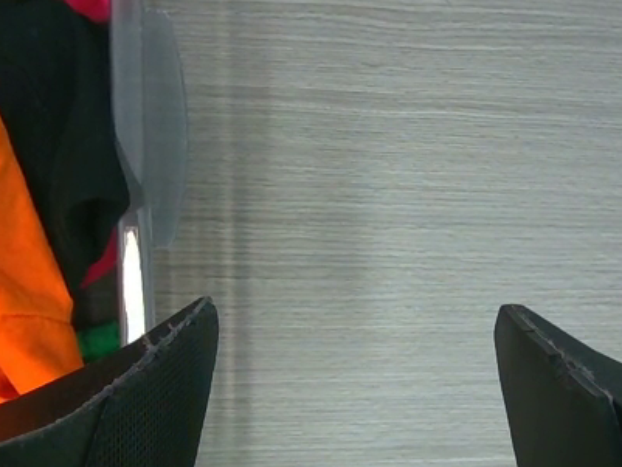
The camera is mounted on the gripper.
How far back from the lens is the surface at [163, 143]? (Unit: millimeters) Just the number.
241

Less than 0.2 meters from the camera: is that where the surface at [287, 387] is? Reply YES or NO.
NO.

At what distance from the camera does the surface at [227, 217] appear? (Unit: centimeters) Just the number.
32.8

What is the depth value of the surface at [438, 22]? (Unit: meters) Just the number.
0.327

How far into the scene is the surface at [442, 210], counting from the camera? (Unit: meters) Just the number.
0.330

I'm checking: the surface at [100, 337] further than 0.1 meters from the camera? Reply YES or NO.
YES.

